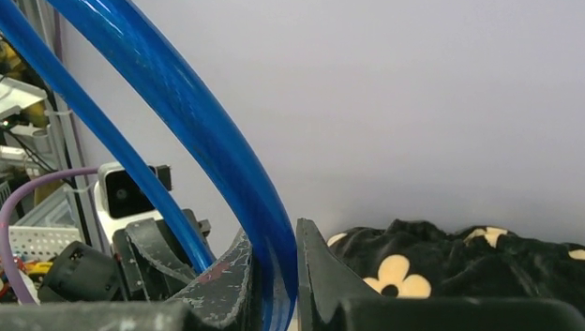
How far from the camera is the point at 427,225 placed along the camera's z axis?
639 mm

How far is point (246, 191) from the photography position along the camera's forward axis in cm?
10.0

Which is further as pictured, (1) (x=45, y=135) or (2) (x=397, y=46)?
(1) (x=45, y=135)

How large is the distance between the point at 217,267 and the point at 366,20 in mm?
494

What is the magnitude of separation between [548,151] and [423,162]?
17.6 cm

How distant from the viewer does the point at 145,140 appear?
0.657 meters

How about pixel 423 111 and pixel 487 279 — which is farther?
pixel 423 111

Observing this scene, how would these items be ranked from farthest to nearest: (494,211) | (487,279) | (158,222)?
(494,211), (487,279), (158,222)

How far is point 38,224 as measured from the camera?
0.923 m

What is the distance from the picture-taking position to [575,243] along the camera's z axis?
0.604 m

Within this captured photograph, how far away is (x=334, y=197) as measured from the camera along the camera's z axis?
2.173ft

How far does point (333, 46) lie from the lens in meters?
0.548

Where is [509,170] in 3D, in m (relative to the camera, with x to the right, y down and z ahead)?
(0.324, 0.007, 0.597)

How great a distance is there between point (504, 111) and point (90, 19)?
0.581 meters

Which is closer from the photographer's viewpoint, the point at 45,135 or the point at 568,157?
the point at 568,157

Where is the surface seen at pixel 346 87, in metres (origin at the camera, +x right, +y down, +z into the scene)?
(0.076, -0.109, 0.573)

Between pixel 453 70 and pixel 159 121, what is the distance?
1.436 ft

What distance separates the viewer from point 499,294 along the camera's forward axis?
19.63 inches

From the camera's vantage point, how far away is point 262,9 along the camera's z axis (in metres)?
0.538

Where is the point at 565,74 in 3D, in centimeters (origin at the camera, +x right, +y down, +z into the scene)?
(35.8, -11.9, 52.2)

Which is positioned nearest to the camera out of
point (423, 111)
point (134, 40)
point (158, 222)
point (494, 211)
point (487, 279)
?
point (134, 40)

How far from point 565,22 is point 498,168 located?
212 millimetres

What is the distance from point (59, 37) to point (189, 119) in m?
0.613
